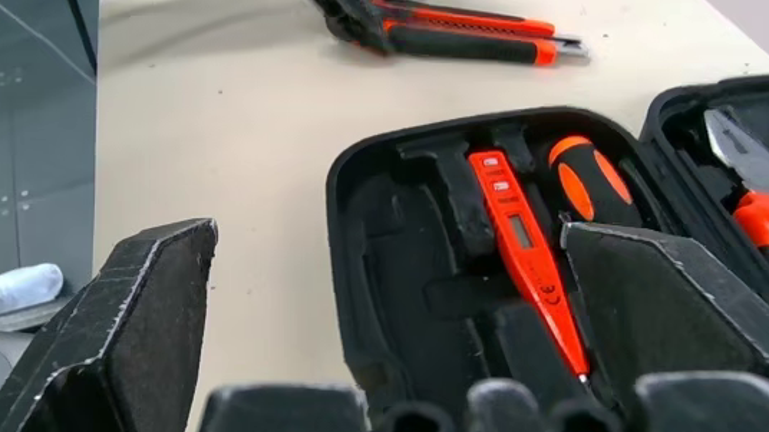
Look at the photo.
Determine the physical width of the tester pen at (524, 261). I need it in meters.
0.019 m
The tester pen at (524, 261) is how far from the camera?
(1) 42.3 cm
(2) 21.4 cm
2
